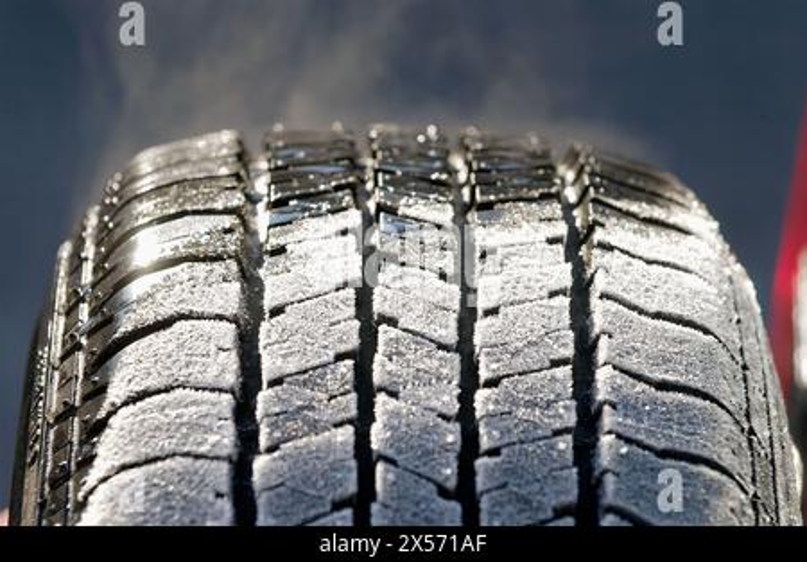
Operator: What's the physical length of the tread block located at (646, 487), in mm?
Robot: My estimate is 43 mm.
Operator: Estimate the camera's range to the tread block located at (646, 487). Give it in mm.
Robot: Roughly 635 mm.
